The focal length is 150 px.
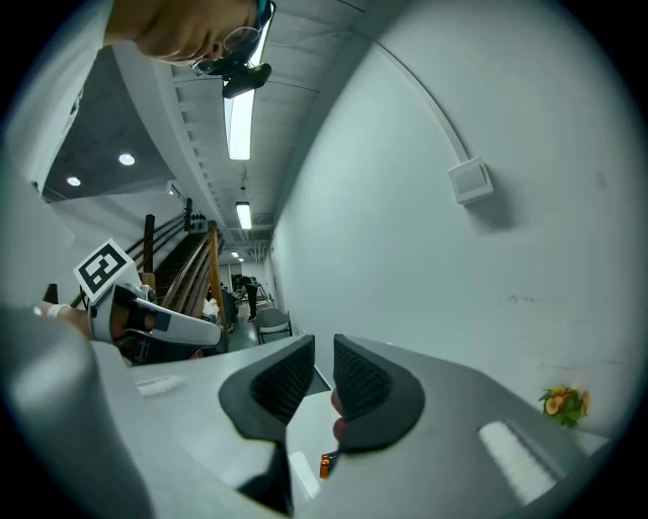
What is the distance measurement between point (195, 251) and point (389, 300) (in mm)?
2291

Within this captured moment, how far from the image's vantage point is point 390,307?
542 mm

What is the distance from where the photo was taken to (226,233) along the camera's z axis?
3457 millimetres

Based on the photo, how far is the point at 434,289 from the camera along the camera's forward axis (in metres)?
0.38

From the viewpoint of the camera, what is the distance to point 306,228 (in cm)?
135.4

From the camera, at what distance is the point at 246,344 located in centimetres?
264.9

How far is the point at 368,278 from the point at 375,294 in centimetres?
7.7

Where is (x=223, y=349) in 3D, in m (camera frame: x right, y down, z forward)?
(-1.684, 1.531, 2.053)

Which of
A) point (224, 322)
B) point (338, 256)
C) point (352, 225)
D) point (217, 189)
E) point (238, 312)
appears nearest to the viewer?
point (352, 225)

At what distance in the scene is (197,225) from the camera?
18.498 ft

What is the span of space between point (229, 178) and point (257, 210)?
123.6cm

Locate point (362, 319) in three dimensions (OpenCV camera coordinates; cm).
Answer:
(18.8, 30.4, 70.2)

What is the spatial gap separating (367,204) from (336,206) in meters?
0.26

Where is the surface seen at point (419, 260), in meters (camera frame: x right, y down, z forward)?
(0.292, 0.008, 0.423)

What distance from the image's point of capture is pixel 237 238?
3.68m

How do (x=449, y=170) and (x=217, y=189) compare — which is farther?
(x=217, y=189)

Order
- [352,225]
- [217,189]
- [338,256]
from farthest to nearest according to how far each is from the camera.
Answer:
[217,189] > [338,256] > [352,225]

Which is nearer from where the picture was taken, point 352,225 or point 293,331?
point 352,225

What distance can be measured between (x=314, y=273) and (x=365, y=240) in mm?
693

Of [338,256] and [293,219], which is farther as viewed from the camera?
[293,219]

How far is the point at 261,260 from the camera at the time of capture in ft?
13.13

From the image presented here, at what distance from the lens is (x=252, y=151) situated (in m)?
1.47

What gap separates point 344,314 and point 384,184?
27.78 inches
